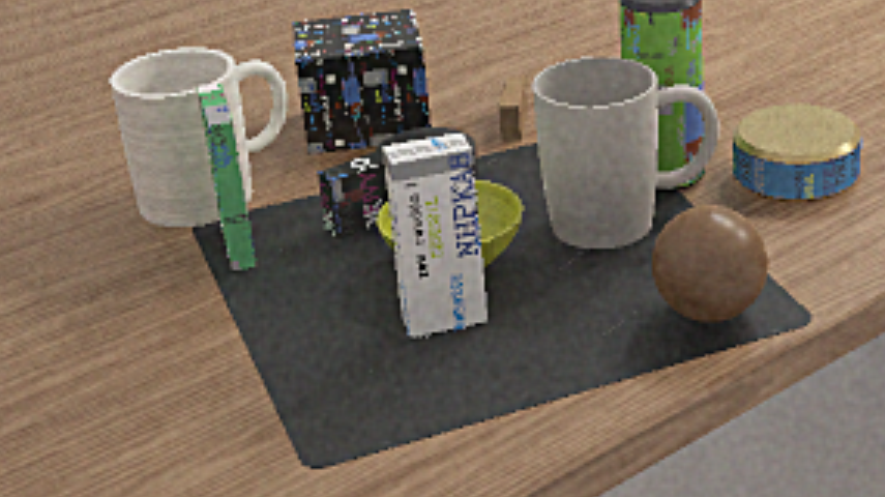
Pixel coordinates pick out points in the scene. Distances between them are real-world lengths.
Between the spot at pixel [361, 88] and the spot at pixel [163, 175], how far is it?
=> 159 millimetres
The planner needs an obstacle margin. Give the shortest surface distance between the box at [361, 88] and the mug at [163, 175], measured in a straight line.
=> 11 millimetres
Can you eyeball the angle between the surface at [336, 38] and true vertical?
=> 89 degrees
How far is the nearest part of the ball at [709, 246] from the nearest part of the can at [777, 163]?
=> 107 millimetres
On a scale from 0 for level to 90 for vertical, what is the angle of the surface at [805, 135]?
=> 0 degrees
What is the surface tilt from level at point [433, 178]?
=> 90 degrees
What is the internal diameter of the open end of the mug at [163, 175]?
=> 72 millimetres
